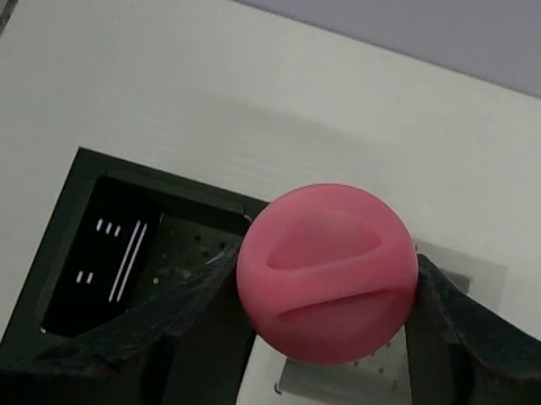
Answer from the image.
[INFO] the pink bottle at pixel (326,261) est. width: 4 cm
[INFO] measured depth of the pink bottle at pixel (326,261): 12 cm
